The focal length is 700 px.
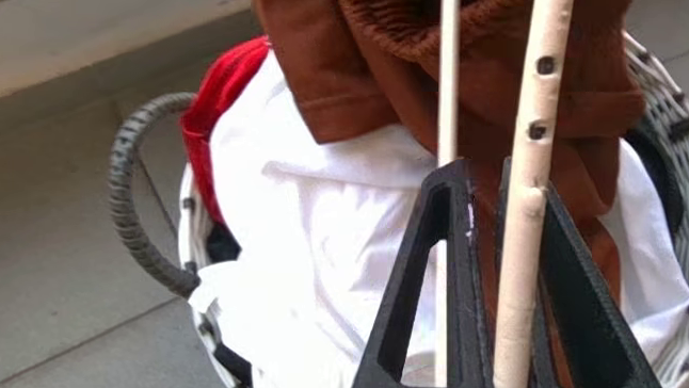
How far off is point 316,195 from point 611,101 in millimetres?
178

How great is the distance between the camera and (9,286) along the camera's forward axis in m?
0.741

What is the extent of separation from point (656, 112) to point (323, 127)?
0.924 feet

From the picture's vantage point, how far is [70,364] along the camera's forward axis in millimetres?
728

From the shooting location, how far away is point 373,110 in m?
0.368

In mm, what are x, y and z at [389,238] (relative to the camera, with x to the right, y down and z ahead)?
(25, 25, 379)

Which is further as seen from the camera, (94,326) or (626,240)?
(94,326)

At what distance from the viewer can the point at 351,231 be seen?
0.382 meters

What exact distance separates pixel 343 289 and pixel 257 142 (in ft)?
0.311

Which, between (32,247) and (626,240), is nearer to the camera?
(626,240)

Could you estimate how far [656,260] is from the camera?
0.446 meters

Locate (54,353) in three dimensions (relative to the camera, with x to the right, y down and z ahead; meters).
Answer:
(-0.290, 0.162, 0.730)

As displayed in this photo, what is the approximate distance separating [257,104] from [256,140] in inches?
0.79

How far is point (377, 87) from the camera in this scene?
35.9 cm

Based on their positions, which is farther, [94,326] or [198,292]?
[94,326]

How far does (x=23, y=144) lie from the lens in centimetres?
77.8

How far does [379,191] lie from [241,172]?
0.258ft

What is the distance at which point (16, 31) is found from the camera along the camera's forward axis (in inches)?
25.29

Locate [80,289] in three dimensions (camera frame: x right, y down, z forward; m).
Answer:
(-0.271, 0.100, 0.749)

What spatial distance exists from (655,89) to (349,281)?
0.957 feet

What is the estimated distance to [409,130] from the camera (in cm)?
34.9
